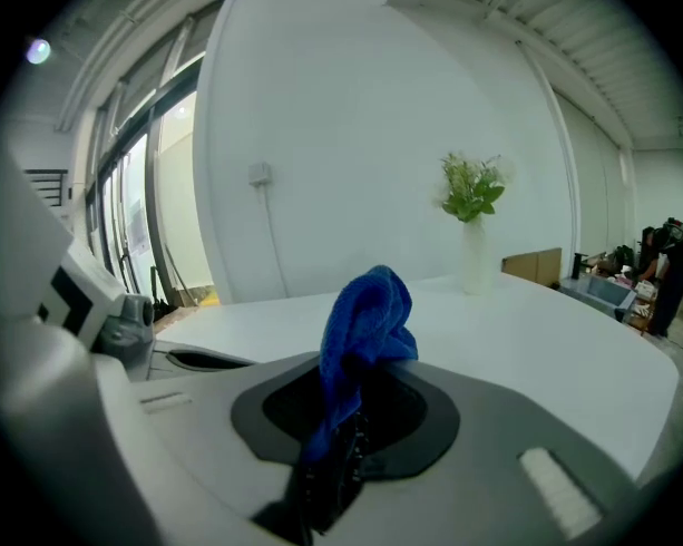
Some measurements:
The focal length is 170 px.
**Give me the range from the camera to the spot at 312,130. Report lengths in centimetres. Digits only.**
54.6

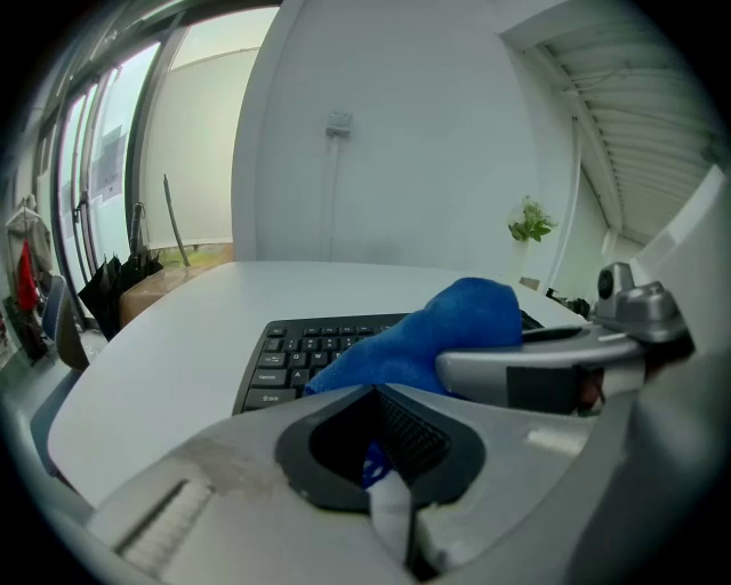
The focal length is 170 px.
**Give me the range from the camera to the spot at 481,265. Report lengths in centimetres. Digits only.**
86.4

